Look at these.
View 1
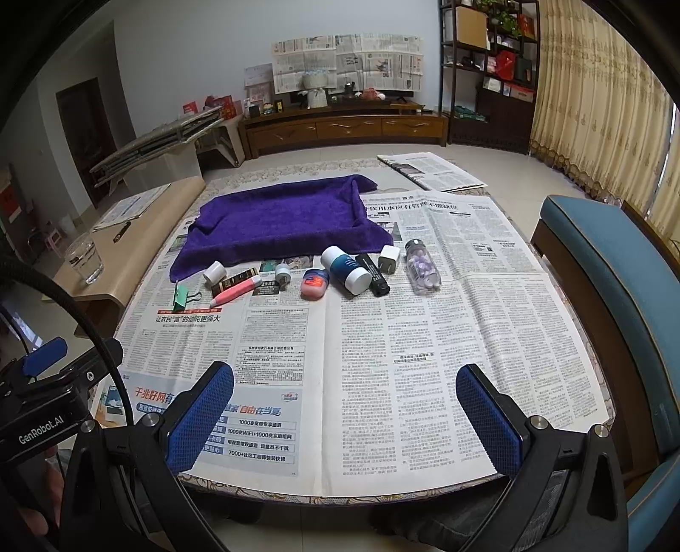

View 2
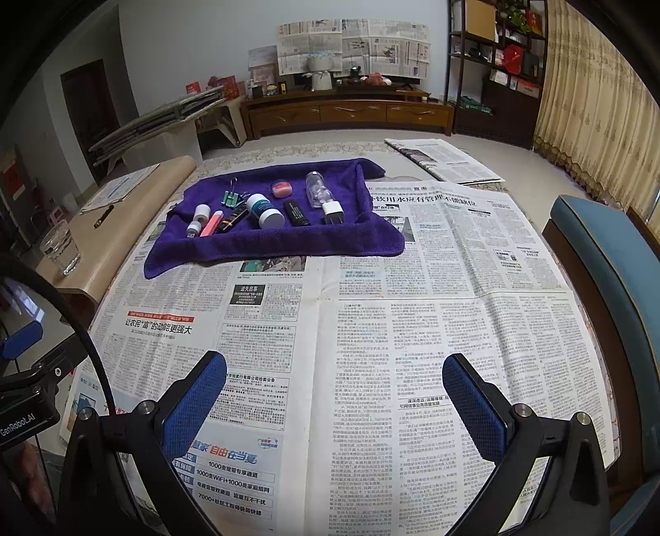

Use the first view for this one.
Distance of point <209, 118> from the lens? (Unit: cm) 136.7 cm
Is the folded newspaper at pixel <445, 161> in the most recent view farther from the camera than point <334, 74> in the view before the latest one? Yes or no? no
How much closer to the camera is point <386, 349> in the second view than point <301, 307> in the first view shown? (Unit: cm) 10.8 cm
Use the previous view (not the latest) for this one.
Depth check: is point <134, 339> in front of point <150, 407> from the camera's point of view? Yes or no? no
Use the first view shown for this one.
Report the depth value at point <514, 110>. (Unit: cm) 175.0 cm
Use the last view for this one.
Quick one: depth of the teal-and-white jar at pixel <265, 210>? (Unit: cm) 34.5 cm
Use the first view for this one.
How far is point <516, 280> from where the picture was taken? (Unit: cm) 35.4 cm
